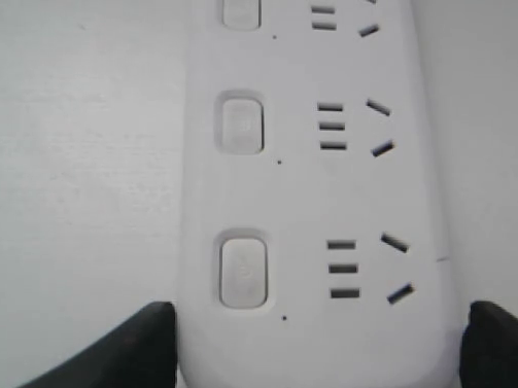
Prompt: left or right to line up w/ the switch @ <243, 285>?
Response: left

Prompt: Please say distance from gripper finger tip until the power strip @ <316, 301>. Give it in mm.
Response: 14 mm

